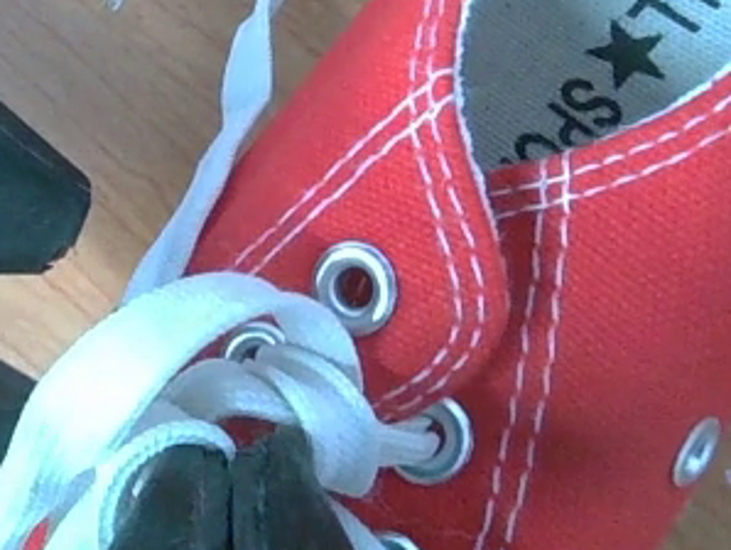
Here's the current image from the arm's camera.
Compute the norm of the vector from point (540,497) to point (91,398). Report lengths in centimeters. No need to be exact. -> 5 centimeters
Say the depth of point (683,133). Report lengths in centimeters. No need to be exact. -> 10 centimeters
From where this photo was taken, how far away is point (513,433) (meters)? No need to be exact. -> 0.10 meters
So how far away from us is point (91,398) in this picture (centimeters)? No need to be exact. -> 8 centimeters
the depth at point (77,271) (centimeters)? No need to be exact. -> 18 centimeters
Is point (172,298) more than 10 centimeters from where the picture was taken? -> no
